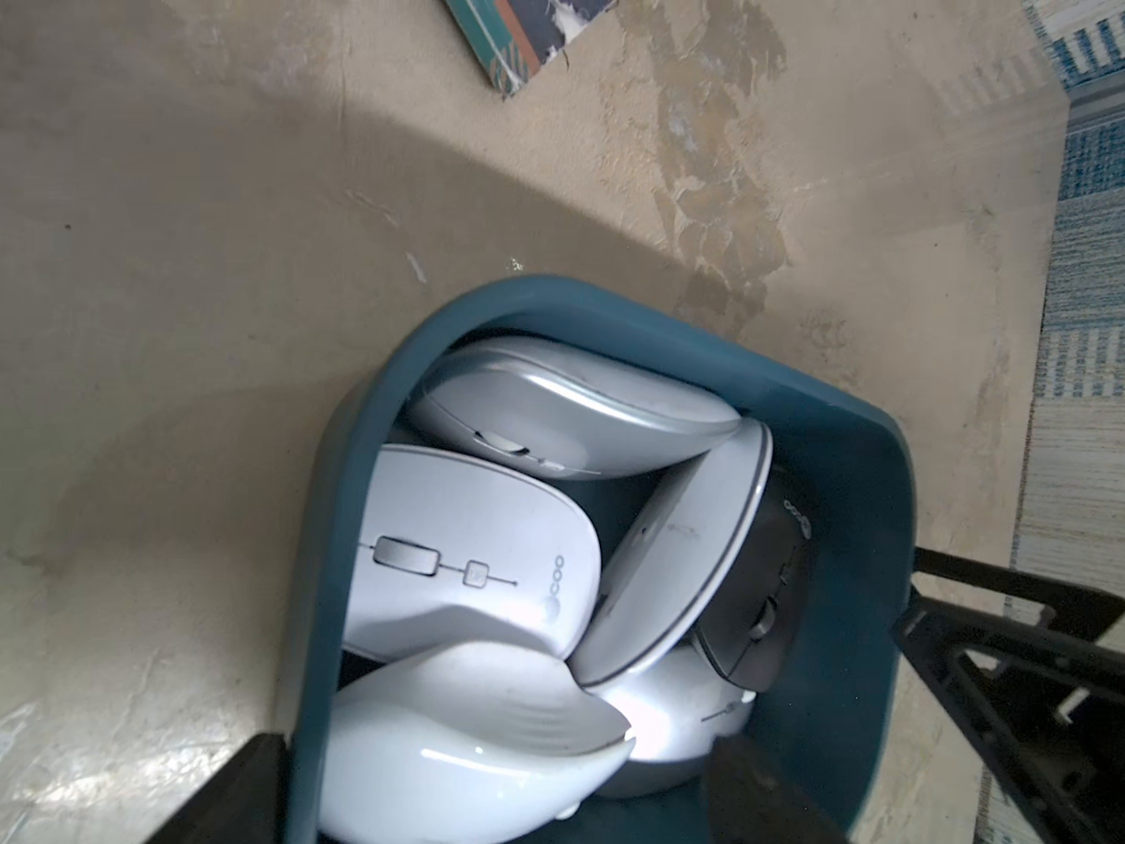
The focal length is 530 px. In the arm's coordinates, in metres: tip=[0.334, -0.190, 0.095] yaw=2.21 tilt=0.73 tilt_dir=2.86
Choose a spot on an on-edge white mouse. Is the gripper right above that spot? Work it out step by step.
On-edge white mouse: pixel (526, 402)
Spot straight below the gripper: (414, 678)
Gap right in the picture ≈ 0.030 m
Gap up in the picture ≈ 0.062 m
Picture right, in the arm's axes = (cos(yaw), sin(yaw)) = (cos(2.21), sin(2.21)) = (-0.597, 0.803)
Picture up, in the arm's axes = (-sin(yaw), cos(yaw)) = (-0.803, -0.597)
Move = gap right * picture right + gap up * picture up = 0.030 * (-0.597, 0.803) + 0.062 * (-0.803, -0.597) = (-0.068, -0.013) m
New position = tip + move = (0.334, -0.190) + (-0.068, -0.013) = (0.266, -0.203) m
Distance to move = sqrt((-0.068)^2 + (-0.013)^2) = 0.069 m
Lined up (within 0.02 m)? 0.069 >= 0.02, so no
